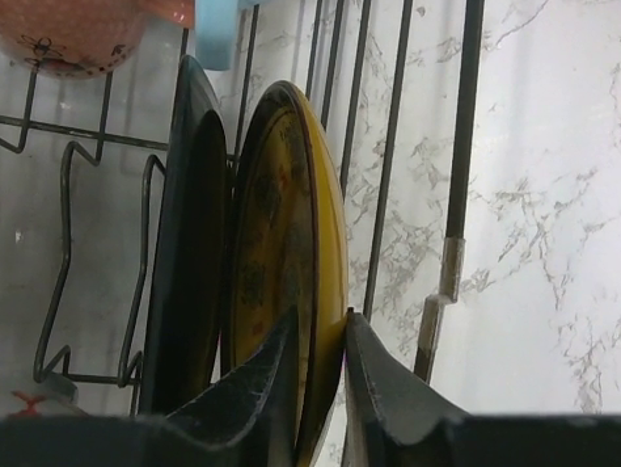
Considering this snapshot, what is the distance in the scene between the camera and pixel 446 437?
34 millimetres

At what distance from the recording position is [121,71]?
0.257m

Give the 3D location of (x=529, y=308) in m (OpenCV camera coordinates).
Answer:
(0.137, 0.047, 0.312)

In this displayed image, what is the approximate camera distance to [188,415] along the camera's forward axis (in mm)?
78

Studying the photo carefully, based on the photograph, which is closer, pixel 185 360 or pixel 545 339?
pixel 185 360

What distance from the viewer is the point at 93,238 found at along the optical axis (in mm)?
253

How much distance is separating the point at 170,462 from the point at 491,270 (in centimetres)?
29.4

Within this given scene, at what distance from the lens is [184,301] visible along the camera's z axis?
0.144 meters

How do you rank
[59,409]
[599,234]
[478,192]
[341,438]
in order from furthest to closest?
[599,234], [478,192], [341,438], [59,409]

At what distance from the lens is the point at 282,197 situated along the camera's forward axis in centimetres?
18.1

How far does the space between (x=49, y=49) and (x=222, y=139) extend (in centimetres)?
7.5

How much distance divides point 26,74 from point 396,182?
0.193 meters

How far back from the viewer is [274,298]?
0.593 feet

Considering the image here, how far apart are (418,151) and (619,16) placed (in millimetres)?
171

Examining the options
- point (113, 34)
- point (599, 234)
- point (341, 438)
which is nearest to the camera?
point (113, 34)

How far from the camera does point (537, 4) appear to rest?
1.029ft

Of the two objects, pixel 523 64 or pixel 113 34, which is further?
pixel 523 64

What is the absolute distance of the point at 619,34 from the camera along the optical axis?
328mm

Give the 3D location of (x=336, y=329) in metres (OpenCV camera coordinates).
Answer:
(0.006, 0.024, 0.126)

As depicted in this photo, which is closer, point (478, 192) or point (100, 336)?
point (100, 336)

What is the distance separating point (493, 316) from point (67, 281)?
0.237m

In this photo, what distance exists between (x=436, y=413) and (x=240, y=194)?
151 millimetres

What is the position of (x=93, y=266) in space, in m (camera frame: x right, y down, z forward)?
(-0.106, 0.016, 0.253)
